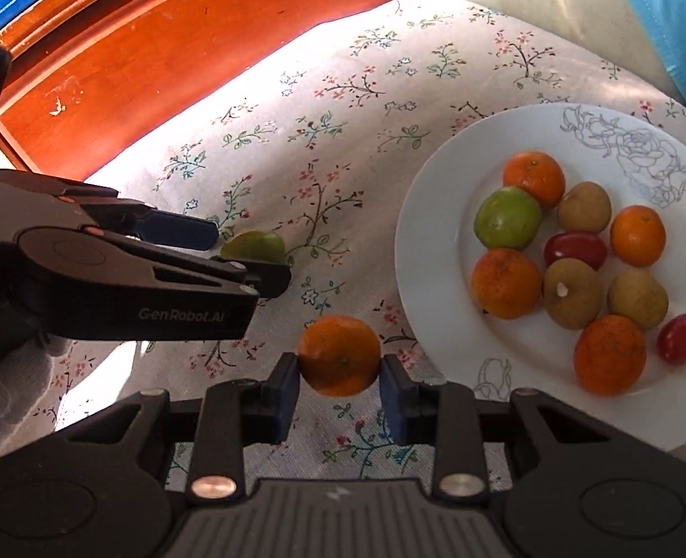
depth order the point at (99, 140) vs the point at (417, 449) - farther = The point at (99, 140).
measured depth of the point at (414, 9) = 35 cm.
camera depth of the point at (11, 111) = 26 cm.
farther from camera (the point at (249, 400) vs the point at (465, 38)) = The point at (465, 38).
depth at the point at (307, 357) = 13 cm.
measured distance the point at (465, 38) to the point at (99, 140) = 34 cm.
